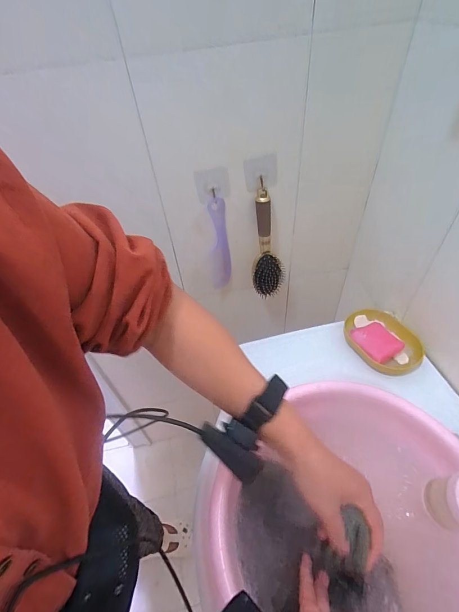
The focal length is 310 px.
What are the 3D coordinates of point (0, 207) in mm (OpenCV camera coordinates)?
(-132, -57, 180)

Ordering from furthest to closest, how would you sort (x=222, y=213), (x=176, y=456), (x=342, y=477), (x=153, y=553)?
(x=176, y=456)
(x=153, y=553)
(x=222, y=213)
(x=342, y=477)

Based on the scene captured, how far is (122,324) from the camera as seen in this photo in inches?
10.41

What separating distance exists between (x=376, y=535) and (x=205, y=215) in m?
0.51

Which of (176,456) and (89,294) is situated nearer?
(89,294)

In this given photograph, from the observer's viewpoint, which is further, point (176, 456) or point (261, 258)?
point (176, 456)

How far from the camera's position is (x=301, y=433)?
317mm

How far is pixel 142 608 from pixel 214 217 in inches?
43.20

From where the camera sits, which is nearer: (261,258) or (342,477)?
(342,477)

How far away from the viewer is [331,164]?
646mm

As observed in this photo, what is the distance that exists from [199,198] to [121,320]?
353 mm

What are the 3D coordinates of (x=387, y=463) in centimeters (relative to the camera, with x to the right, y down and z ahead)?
(22.4, 22.4, 44.5)

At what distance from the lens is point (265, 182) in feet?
1.81

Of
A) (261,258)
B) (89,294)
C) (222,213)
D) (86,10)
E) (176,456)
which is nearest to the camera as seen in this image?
(89,294)

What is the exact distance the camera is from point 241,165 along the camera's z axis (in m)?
0.51

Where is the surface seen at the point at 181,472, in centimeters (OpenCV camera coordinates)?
(-17.3, 60.7, 113.8)

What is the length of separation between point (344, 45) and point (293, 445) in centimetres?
59.3

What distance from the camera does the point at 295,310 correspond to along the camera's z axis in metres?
0.82

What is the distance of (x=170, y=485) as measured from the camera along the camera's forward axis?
113.2cm

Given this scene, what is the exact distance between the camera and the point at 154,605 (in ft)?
2.96

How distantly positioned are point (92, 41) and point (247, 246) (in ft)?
1.30

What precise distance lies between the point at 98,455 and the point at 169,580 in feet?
3.06

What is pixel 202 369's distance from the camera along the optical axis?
0.32m
